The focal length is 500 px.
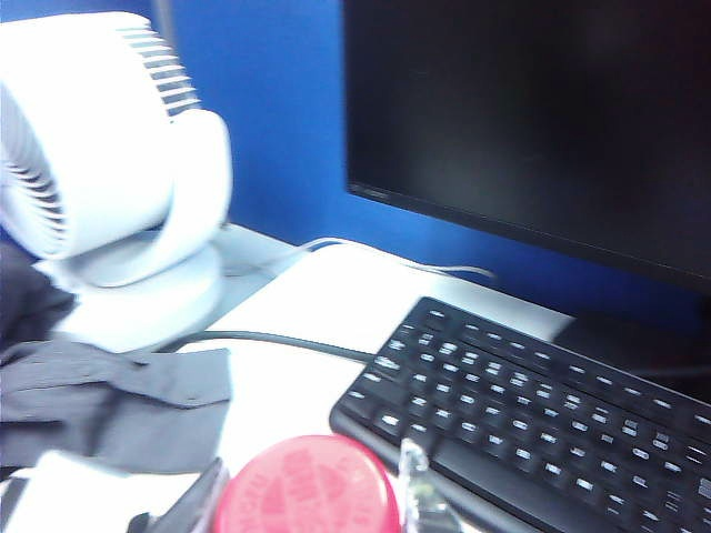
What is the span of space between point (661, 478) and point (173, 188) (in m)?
0.431

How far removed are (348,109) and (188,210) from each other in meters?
0.188

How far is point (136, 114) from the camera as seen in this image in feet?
1.343

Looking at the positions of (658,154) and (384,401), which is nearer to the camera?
(658,154)

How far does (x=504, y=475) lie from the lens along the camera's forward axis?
0.320 meters

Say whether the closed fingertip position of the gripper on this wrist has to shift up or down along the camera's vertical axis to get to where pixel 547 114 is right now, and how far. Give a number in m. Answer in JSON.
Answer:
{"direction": "up", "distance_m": 0.124}

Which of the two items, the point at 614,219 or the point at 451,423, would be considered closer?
the point at 614,219

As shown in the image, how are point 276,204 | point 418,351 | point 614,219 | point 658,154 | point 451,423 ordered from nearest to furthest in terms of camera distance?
1. point 658,154
2. point 614,219
3. point 451,423
4. point 418,351
5. point 276,204

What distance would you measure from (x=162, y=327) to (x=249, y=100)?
295mm

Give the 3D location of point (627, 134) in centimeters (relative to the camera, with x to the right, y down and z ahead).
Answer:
(14.4, -7.1, 27.6)

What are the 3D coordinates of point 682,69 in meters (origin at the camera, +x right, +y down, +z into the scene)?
(0.157, -0.096, 0.248)

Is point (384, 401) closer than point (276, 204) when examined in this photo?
Yes

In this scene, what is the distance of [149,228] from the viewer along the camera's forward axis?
1.614ft

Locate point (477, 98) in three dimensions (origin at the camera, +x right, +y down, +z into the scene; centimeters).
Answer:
(7.1, -10.3, 31.2)

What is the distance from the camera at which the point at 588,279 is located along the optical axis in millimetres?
475

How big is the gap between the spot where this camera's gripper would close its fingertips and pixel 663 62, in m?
0.261

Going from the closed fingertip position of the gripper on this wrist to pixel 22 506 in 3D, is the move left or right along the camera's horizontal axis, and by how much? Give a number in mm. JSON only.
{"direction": "left", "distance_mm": 204}

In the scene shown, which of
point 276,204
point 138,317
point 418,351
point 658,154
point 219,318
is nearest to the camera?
point 658,154

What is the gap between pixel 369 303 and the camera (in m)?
0.504

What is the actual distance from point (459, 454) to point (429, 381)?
6.1 cm

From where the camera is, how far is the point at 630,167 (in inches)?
11.17

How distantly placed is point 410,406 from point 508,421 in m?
0.068

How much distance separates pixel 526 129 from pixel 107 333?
0.396m

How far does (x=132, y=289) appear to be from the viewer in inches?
20.21

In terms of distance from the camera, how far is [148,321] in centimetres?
47.9

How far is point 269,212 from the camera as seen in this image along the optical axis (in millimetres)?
689

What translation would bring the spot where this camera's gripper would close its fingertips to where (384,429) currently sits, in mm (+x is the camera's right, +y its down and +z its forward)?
(25, 77, 256)
